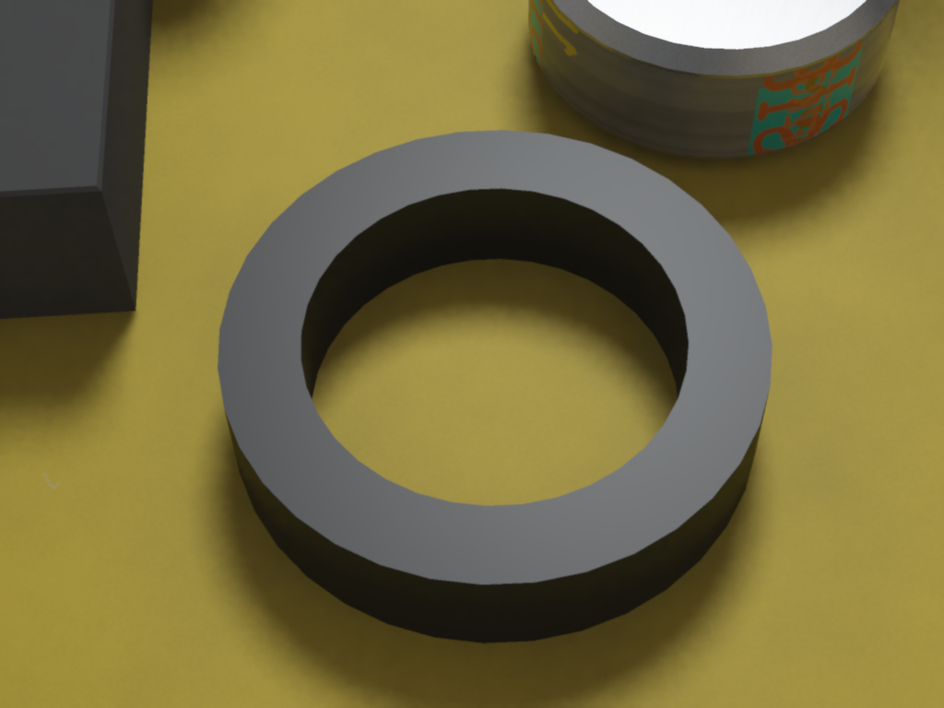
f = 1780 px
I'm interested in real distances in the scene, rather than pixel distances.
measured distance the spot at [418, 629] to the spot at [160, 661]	49 mm
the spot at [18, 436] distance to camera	365 mm
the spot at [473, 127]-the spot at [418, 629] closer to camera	the spot at [418, 629]
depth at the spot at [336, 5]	435 mm
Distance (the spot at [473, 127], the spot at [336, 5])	52 mm
